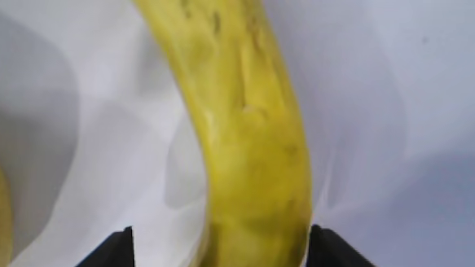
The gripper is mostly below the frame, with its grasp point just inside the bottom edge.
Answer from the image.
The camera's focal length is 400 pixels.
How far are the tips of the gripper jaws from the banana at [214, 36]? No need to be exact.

around 6 centimetres

